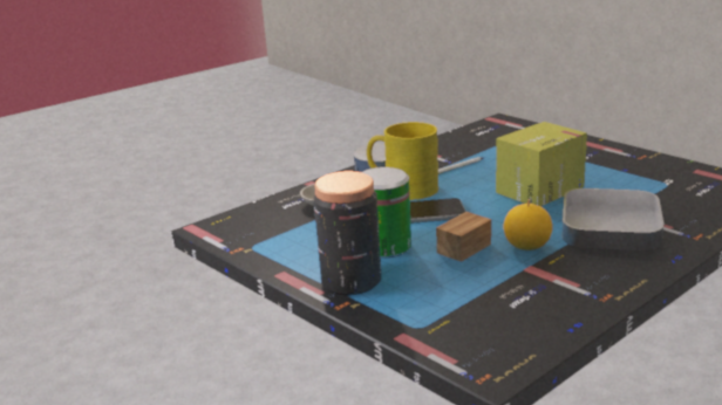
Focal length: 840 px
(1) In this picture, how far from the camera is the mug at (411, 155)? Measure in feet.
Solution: 4.4 ft
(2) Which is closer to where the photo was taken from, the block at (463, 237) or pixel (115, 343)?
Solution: the block at (463, 237)
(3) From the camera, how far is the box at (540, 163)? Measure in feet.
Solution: 4.2 ft
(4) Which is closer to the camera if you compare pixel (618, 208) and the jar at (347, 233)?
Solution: the jar at (347, 233)
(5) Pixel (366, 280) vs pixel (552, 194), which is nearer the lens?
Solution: pixel (366, 280)
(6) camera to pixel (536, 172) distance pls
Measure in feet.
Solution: 4.2 ft
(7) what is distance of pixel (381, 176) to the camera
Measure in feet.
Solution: 3.8 ft
